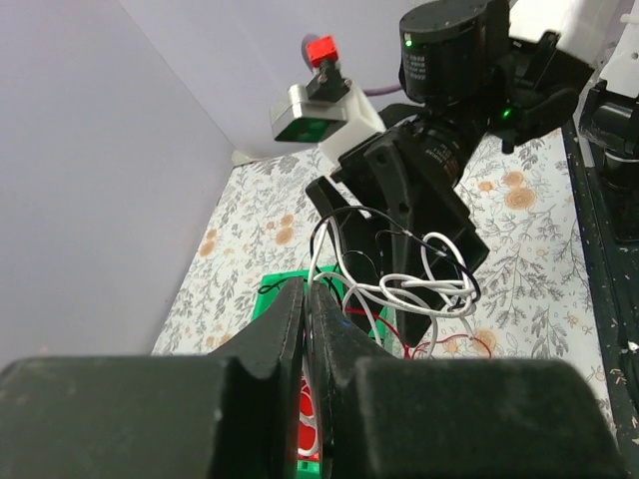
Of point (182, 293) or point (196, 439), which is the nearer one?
point (196, 439)

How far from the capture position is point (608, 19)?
0.287 metres

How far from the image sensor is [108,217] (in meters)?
0.704

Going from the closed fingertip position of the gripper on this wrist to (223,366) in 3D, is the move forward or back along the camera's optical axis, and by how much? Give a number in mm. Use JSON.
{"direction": "back", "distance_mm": 111}

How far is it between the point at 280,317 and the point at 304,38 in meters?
0.742

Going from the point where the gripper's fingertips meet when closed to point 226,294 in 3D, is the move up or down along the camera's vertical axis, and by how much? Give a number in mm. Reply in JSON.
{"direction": "down", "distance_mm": 79}

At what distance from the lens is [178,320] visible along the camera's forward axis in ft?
2.490

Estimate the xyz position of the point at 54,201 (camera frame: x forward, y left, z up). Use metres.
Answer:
(0.626, 0.416, 0.068)

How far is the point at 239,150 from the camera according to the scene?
1.041m

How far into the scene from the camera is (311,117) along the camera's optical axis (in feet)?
0.791

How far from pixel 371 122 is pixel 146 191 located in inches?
25.39

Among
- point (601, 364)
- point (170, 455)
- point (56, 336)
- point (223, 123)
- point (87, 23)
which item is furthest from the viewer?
point (223, 123)

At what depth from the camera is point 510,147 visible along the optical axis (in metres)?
0.329

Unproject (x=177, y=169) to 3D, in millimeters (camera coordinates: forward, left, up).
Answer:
(860, 296, 163)

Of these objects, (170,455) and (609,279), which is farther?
(609,279)

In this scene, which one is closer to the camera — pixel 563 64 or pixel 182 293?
pixel 563 64

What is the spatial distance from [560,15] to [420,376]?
1.124 ft

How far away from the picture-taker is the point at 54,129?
0.636 meters

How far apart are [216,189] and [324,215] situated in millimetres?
718

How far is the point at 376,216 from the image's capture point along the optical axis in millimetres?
300

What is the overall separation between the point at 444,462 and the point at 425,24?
278 mm

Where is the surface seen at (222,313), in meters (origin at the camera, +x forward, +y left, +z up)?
(0.710, 0.162, -0.128)

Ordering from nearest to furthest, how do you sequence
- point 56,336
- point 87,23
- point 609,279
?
point 609,279
point 56,336
point 87,23

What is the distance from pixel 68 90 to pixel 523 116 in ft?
2.312

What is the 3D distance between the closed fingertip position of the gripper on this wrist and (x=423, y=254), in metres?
0.115

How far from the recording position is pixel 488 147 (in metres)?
0.638

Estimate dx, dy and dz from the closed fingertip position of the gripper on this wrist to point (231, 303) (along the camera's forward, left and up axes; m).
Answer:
(0.565, 0.145, -0.093)
